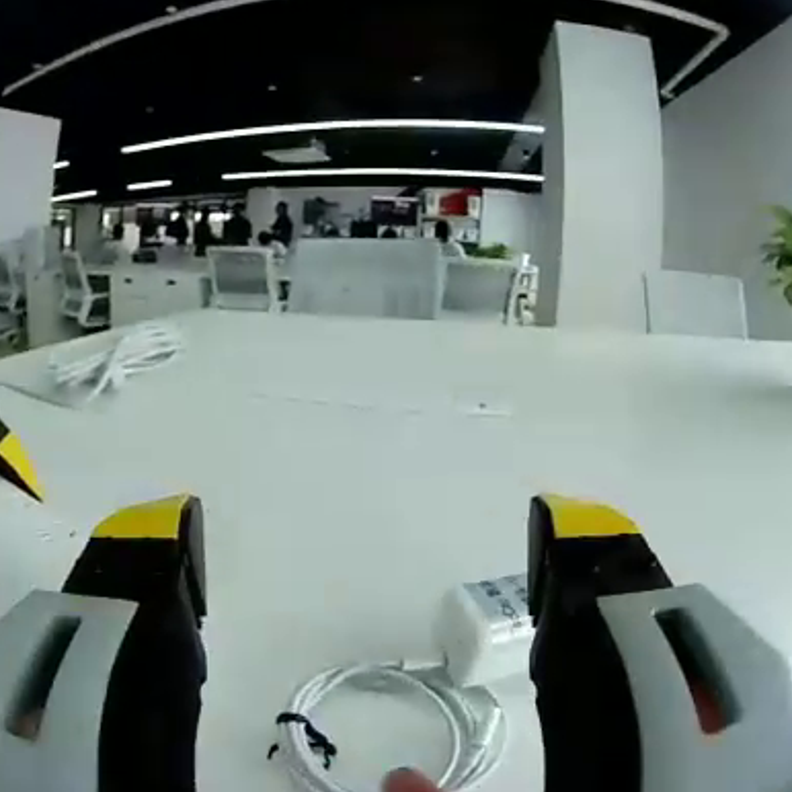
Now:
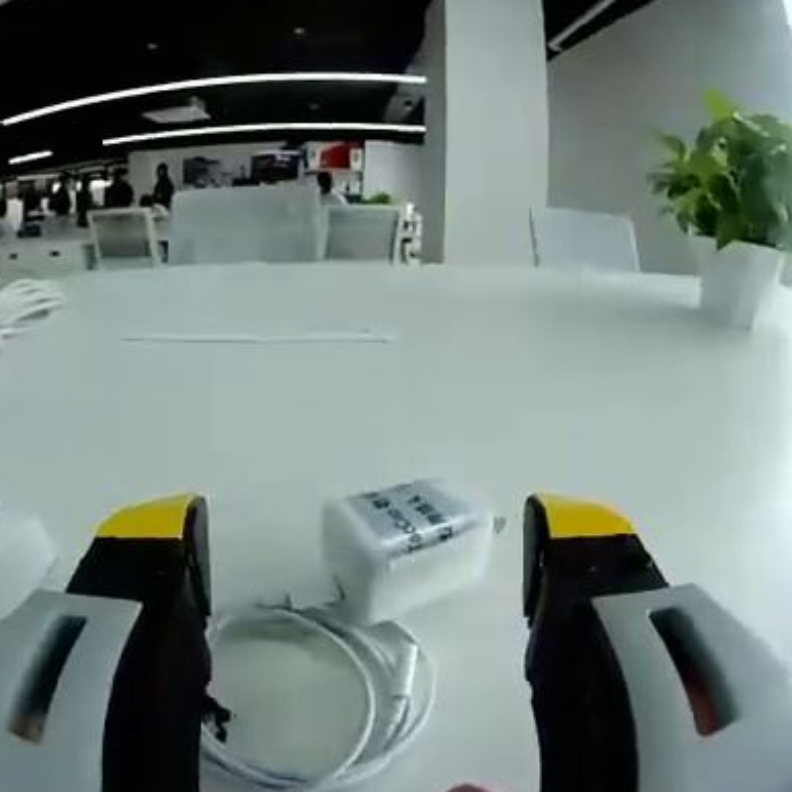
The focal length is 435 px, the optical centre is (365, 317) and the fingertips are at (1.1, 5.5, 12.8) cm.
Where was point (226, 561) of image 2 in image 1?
[345, 626]
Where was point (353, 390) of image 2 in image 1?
[468, 468]
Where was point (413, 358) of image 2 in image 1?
[524, 437]
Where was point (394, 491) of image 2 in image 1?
[506, 581]
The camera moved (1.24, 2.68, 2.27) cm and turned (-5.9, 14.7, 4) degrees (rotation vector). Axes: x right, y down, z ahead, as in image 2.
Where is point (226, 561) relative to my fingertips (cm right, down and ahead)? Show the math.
Same point in image 1: (345, 626)
Lens distortion: too large to triangulate
Depth by eye ≈ 14.3 cm
Right of the camera ≈ -5.4 cm
Down from the camera ≈ 9.5 cm
From the fingertips = (right, down, depth) - fingertips = (-5.4, 9.5, 14.3) - (1.1, 5.5, 12.8) = (-6.5, 4.0, 1.5) cm
Between the fingers? no
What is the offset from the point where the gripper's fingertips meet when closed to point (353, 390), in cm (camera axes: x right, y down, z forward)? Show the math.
Same point in image 1: (468, 468)
Lens distortion: too large to triangulate
Depth by eye ≈ 30.6 cm
Right of the camera = (x - centre x) · depth / focal length = (353 - 365) · 30.6 / 435 = -0.8 cm
Down from the camera = (y - centre y) · depth / focal length = (390 - 317) · 30.6 / 435 = 5.1 cm
From the fingertips = (right, down, depth) - fingertips = (-0.8, 5.1, 30.6) - (1.1, 5.5, 12.8) = (-1.9, -0.4, 17.8) cm
Between the fingers? no
